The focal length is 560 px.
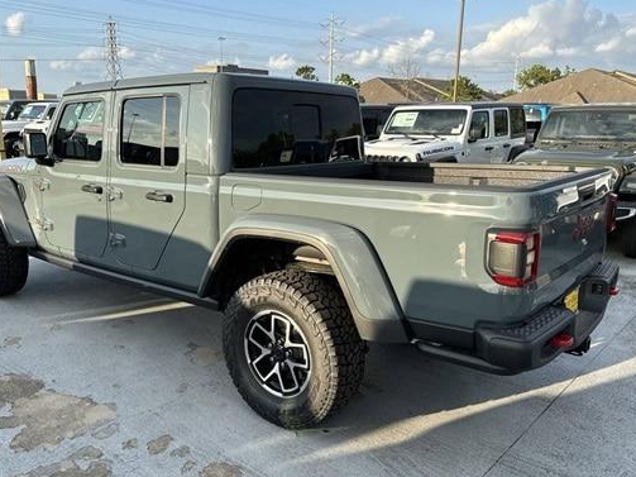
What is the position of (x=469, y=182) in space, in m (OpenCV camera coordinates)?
(1.06, -0.39, 3.98)

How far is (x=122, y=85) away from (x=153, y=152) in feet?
1.88

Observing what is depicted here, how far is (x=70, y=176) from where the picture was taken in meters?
4.00

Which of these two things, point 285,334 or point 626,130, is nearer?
point 285,334

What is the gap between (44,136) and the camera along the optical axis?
412cm

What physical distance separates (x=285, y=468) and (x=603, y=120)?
6.90 meters

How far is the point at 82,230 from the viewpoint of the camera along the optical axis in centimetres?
398

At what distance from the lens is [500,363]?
7.54 feet

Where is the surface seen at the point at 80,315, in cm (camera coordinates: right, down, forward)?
(-189, 61, 441)

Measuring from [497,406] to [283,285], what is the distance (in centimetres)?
144

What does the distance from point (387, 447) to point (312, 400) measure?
1.45ft

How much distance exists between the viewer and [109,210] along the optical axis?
12.2 ft

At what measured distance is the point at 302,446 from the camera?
109 inches

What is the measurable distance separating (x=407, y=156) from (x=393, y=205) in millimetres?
6346

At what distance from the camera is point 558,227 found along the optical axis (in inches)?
101

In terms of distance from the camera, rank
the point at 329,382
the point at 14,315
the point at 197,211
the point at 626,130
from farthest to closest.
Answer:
the point at 626,130 > the point at 14,315 > the point at 197,211 > the point at 329,382

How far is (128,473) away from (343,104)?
8.97 feet

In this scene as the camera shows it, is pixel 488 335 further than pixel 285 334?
No

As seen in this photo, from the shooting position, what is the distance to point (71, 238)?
4072 millimetres

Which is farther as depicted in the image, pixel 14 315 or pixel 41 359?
pixel 14 315

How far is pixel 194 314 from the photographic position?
447cm

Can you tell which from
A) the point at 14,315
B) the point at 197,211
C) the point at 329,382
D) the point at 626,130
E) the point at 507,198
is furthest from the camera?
the point at 626,130

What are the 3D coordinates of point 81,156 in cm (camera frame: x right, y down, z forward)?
(-167, -58, 394)
